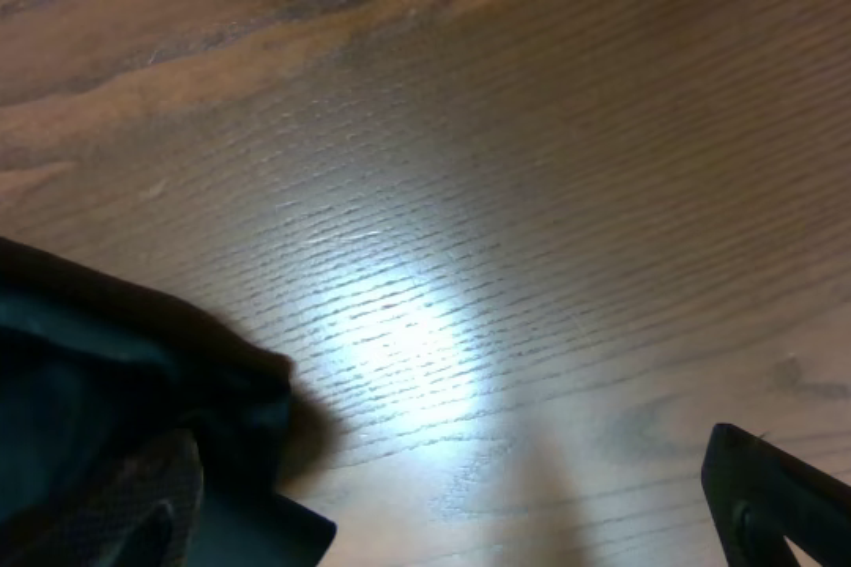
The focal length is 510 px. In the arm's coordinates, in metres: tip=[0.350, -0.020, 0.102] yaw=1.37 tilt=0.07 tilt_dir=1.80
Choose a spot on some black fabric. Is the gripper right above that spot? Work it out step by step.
Black fabric: at (71, 380)
Spot straight below the gripper: (430, 257)
Offset right in the image ~ -0.142 m
Offset up in the image ~ -0.044 m
Image right, in the arm's axes = (cos(yaw), sin(yaw)) = (cos(1.37), sin(1.37)) = (0.199, 0.980)
Image up, in the arm's axes = (-sin(yaw), cos(yaw)) = (-0.980, 0.199)
Move = offset right * image right + offset up * image up = -0.142 * (0.199, 0.980) + (-0.044) * (-0.980, 0.199) = (0.015, -0.148) m
New position = tip + move = (0.350, -0.020) + (0.015, -0.148) = (0.365, -0.168) m
Length of the move = sqrt(0.015**2 + (-0.148)**2) = 0.149 m
Lined up (within 0.02 m)? 0.149 >= 0.02, so no
